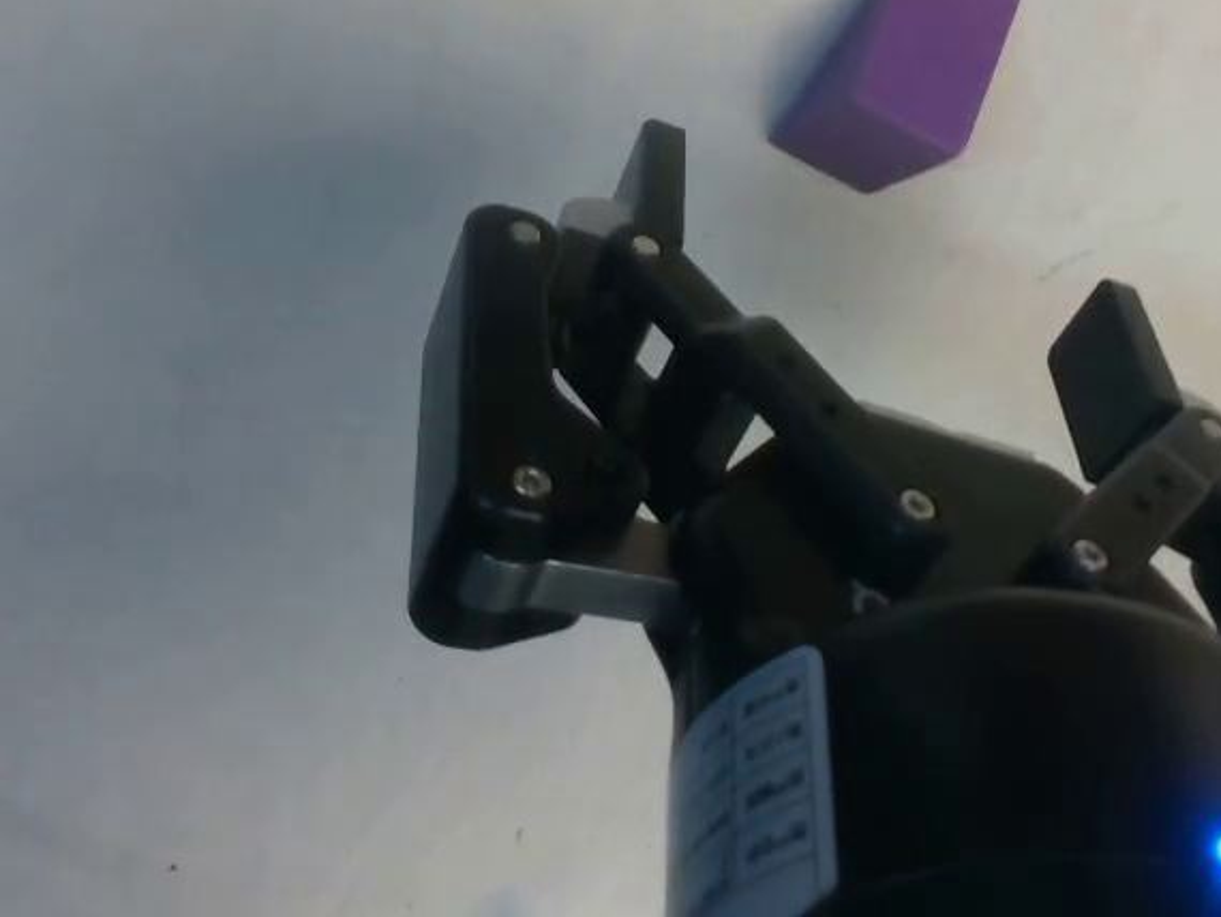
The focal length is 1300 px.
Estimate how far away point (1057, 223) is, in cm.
31.8
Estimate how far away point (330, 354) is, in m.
0.34
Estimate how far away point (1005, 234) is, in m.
0.32
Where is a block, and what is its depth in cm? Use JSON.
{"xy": [887, 108], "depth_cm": 26.5}
